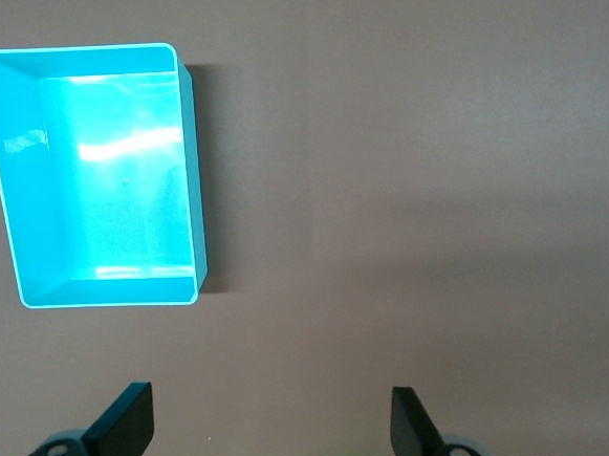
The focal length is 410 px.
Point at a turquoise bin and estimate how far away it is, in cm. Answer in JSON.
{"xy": [92, 135], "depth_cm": 58.8}
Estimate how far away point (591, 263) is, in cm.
62.5
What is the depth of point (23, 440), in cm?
70.4
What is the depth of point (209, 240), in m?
0.622
